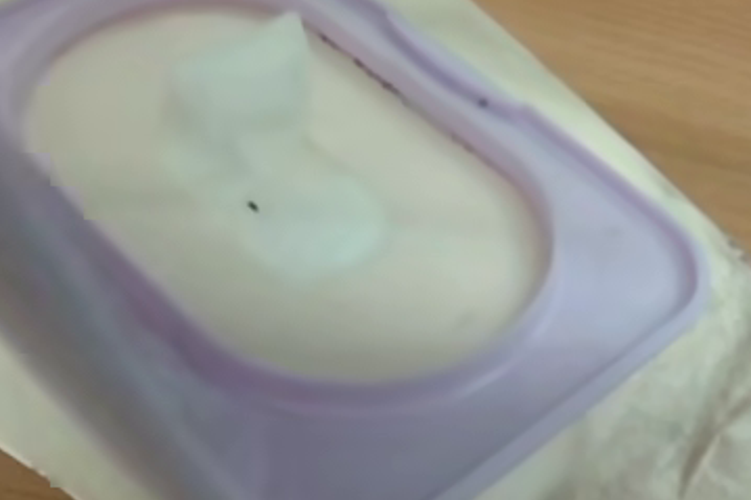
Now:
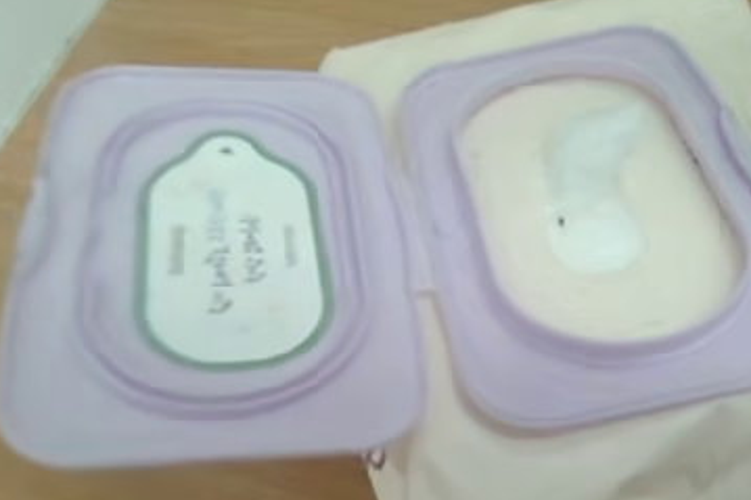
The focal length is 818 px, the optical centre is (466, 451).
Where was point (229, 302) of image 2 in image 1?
out of view
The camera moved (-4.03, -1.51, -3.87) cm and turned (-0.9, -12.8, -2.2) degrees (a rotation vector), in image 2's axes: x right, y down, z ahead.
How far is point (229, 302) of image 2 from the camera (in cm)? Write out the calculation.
Match in image 1: out of view, so can't triangulate
Estimated depth ≈ 14.8 cm
